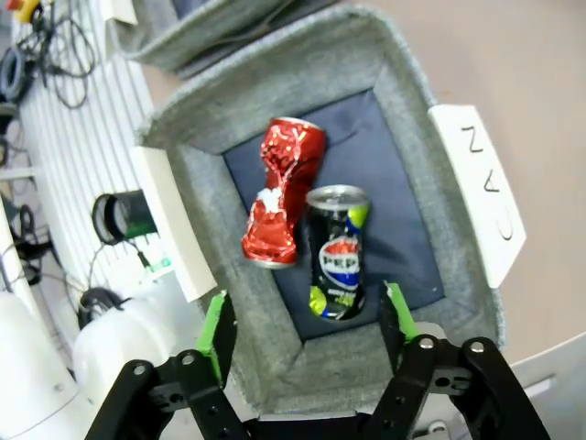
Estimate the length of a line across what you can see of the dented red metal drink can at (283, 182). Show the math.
Real size ≈ 12.6 cm
Opposite edges: (262, 263), (300, 120)
Size in pixels = √((300 − 262)² + (263 − 120)²) = 148 px
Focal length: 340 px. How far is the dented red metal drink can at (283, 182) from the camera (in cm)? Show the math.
Depth = focal length × real size / size in pixels = 340 × 12.6 / 148 = 28.9 cm
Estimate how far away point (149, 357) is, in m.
0.347
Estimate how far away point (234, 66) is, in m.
0.223
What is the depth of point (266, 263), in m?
0.293
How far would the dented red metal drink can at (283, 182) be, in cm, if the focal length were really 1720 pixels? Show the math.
Depth = focal length × real size / size in pixels = 1720 × 12.6 / 148 = 146.4 cm
